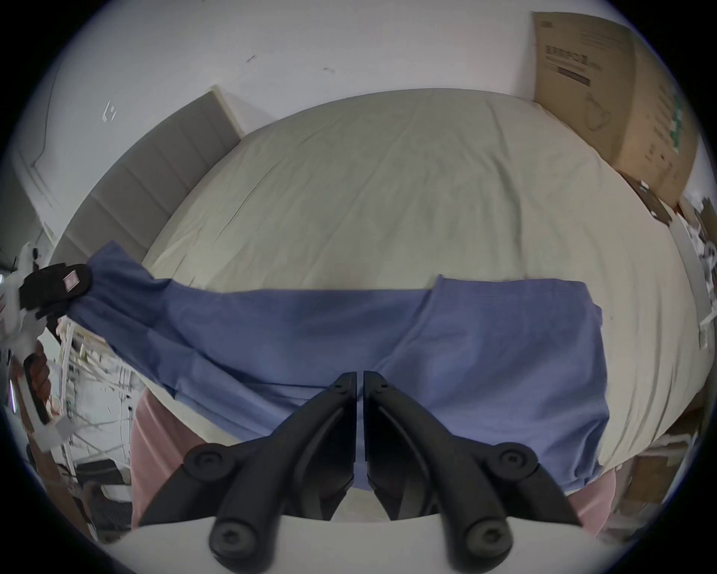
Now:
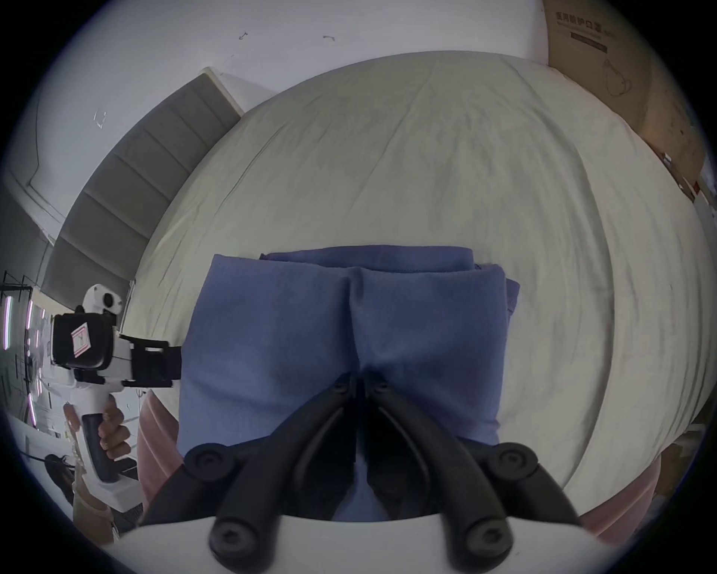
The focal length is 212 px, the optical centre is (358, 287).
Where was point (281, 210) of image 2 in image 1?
[268, 251]
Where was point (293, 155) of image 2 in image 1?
[281, 199]
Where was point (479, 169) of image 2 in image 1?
[420, 227]
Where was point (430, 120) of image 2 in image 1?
[394, 176]
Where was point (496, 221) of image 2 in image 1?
[422, 273]
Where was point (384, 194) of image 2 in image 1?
[343, 247]
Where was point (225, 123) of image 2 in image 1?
[226, 144]
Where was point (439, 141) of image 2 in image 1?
[395, 199]
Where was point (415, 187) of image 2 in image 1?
[366, 243]
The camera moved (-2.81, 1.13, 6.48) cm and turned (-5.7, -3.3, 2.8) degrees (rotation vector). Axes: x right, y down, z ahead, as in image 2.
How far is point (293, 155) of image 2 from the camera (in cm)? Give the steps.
Same point in image 1: (281, 199)
Lens distortion: too large to triangulate
Depth: about 25.8 cm
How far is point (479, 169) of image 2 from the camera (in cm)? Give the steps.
Same point in image 1: (420, 227)
Lens distortion: too large to triangulate
Depth: about 15.0 cm
